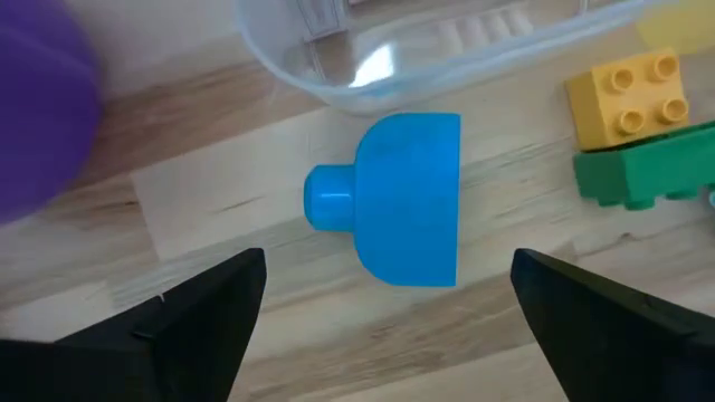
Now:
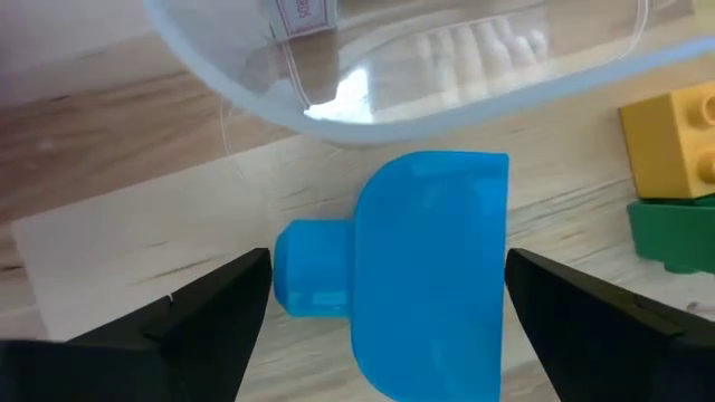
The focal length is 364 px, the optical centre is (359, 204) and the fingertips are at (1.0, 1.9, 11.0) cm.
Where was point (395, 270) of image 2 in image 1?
[382, 193]
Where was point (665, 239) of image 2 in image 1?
[594, 179]
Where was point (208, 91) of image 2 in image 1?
[256, 78]
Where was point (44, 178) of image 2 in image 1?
[149, 142]
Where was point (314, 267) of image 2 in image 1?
[330, 192]
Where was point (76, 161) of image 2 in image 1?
[169, 130]
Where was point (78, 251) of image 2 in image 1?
[173, 192]
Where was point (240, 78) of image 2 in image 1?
[279, 69]
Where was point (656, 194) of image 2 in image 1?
[590, 146]
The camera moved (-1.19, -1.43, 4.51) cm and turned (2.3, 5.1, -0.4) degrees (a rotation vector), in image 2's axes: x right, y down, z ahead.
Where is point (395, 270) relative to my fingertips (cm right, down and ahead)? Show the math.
In image 1: (382, 193)
Lens distortion: small
Corrected for the turn = (382, 193) rotated by (-2.3, -5.1, 0.4) degrees = (350, 208)
Parallax in y = 208 - 270 = -62 px
Pixels from centre = 208 - 204 = 4 px
Depth = (focal length × move down - pixels from centre × move ahead) / parallax = (364 × (-1.43) - 4 × 4.51) / (-62) = (-520.52 - 18.04) / (-62) = -538.56 / (-62) = 8.7 cm
Right of the camera = (x - centre x) × depth / focal length = (395 - 359) × 8.7 / 364 = 0.9 cm
Down from the camera = (y - centre y) × depth / focal length = (270 - 204) × 8.7 / 364 = 1.6 cm
Offset = (right, down, depth) - fingertips = (0.9, 1.6, 8.7) - (1.0, 1.9, 11.0) = (-0.1, -0.3, -2.3) cm
Between the fingers? maybe
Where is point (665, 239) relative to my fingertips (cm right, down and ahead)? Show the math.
In image 1: (594, 179)
Lens distortion: small
Corrected for the turn = (594, 179) rotated by (-2.3, -5.1, 0.4) degrees = (550, 196)
Parallax in x = 550 - 665 = -115 px
Pixels from centre = 550 - 359 = 191 px
Depth = (focal length × move right - pixels from centre × move ahead) / parallax = (364 × (-1.19) - 191 × 4.51) / (-115) = (-433.16 - 861.41) / (-115) = -1294.57 / (-115) = 11.3 cm
Right of the camera ≈ 9.7 cm
Down from the camera ≈ 1.1 cm
Offset = (right, down, depth) - fingertips = (9.7, 1.1, 11.3) - (1.0, 1.9, 11.0) = (8.7, -0.8, 0.3) cm
Between the fingers? no
